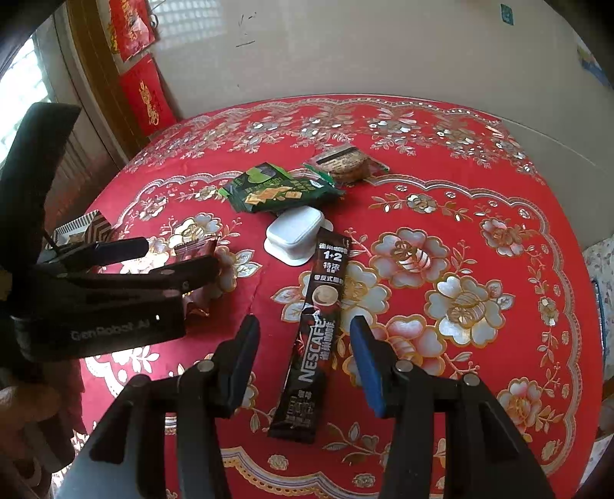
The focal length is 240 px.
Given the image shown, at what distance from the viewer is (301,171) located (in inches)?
9.74

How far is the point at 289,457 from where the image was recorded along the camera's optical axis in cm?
10.1

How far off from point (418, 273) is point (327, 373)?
9.4 cm

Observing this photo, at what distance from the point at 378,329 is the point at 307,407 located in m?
0.064

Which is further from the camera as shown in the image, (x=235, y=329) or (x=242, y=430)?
(x=235, y=329)

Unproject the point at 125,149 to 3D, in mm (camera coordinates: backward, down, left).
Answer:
(-545, -358, 586)

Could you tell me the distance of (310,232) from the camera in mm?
174

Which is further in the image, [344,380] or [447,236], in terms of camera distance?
[447,236]

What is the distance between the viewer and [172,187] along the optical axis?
0.286 m

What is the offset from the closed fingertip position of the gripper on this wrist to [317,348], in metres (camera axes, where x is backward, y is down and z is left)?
(0.000, 0.015, -0.007)

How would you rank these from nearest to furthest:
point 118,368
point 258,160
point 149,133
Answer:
point 118,368 → point 258,160 → point 149,133

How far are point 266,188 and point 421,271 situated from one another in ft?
0.468

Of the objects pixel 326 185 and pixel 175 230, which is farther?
pixel 175 230

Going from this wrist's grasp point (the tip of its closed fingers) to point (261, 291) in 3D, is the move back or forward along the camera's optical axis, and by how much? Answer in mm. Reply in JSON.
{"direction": "forward", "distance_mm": 40}

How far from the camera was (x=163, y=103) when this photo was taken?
1.557ft

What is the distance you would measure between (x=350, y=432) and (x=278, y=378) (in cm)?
5.5

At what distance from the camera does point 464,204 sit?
0.604 ft

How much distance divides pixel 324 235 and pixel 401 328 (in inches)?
3.46

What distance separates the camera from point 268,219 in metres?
0.212

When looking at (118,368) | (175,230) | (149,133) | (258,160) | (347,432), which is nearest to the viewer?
(347,432)

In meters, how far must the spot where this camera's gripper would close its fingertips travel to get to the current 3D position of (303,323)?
0.011

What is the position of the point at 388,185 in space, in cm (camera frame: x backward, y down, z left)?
(-21.4, -7.2, -8.2)

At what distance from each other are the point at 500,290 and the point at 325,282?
136mm

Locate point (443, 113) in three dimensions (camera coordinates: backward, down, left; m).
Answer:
(-0.310, -0.259, -0.247)

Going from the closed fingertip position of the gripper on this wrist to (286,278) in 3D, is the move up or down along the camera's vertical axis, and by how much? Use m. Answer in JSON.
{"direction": "up", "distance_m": 0.022}

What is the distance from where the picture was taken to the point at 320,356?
0.414ft

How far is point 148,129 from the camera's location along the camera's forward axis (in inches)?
22.10
